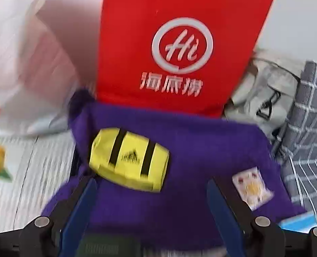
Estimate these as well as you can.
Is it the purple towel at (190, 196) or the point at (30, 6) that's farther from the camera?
the purple towel at (190, 196)

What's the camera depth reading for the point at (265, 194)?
31.4 centimeters

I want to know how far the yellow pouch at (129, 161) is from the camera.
29.0 centimeters

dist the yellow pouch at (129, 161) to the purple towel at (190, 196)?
10.3 centimeters

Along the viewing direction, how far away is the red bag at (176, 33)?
25.5 centimeters

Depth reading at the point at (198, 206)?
28.6 centimeters

